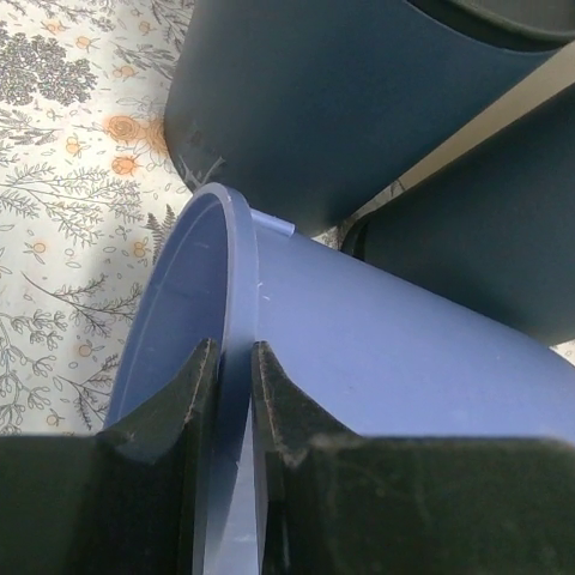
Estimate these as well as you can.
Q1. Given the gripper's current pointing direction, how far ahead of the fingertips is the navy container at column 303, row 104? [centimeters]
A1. About 19.4 cm.

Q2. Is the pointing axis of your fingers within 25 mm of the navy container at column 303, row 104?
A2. Nope

